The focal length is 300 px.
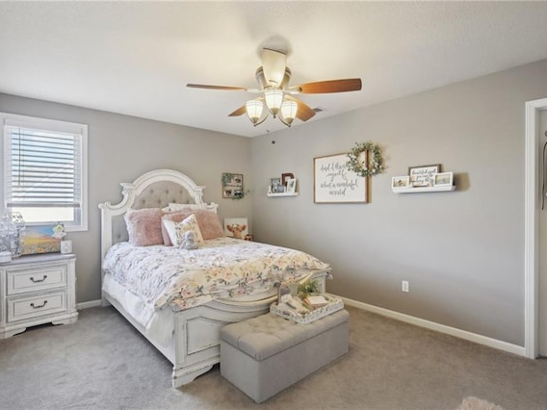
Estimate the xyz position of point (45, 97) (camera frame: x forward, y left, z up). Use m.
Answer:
(3.24, 2.52, 1.19)

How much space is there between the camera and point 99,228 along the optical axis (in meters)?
3.67

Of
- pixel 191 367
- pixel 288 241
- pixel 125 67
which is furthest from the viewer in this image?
pixel 288 241

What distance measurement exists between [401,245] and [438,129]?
129 cm

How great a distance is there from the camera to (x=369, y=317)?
346 cm

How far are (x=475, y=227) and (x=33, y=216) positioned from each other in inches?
182

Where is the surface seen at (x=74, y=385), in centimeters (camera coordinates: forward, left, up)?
(209, 141, -128)

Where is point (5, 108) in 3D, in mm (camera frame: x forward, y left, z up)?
(3099, 2849, 1028)

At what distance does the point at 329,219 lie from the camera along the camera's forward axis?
4103mm

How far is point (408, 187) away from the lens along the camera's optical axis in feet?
10.6

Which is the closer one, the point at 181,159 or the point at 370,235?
the point at 370,235

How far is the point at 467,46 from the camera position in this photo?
2.32 m

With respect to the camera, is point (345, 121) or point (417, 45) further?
point (345, 121)

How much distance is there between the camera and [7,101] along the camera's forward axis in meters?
3.12

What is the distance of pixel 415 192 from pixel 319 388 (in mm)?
2203

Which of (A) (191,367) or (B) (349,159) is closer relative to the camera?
(A) (191,367)

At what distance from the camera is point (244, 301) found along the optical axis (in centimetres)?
246

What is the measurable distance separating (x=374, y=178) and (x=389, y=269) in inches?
42.3

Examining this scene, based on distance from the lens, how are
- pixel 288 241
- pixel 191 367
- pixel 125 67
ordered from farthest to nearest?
pixel 288 241 → pixel 125 67 → pixel 191 367

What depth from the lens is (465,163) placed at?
293 cm

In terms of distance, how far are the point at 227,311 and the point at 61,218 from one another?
2516 millimetres

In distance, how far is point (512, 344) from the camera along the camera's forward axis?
2.68 meters

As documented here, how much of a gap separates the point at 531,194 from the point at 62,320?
180 inches
